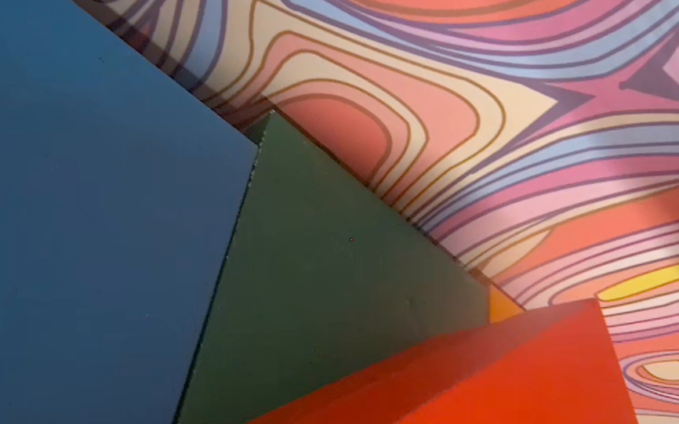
The depth of pixel (15, 102) is twenty-two centimetres.
The camera sees pixel (419, 266) at a depth of forty-two centimetres.
Of pixel (568, 146) and pixel (602, 236), the one in front from the camera's view is pixel (568, 146).
Between pixel (350, 123) and pixel (570, 16), the object deeper in the scene is pixel (350, 123).
Pixel (484, 78) lies at roughly thirty-two centimetres from the camera.
The 3D distance between pixel (602, 236) and pixel (570, 16) comes to twenty-one centimetres.
Pixel (15, 102) and pixel (419, 266) sit about twenty-nine centimetres from each other.
